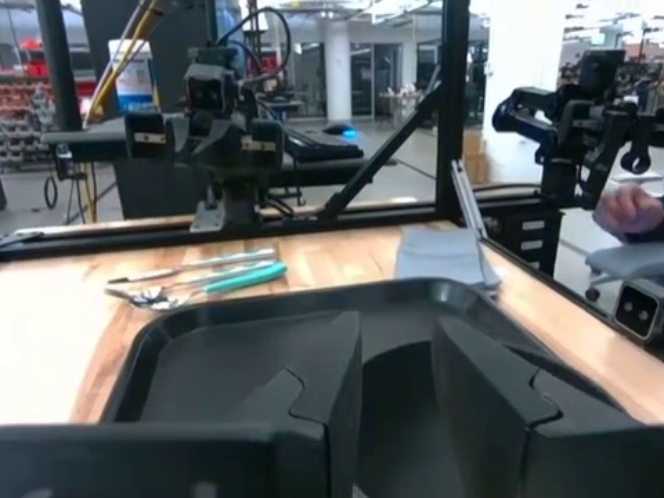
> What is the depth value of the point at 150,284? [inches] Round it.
23 in
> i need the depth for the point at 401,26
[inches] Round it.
165 in
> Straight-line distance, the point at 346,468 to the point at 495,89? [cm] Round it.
421 cm
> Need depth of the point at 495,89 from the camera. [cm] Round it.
378 cm
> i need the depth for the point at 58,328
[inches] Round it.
19 in
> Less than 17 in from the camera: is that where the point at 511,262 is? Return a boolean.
false
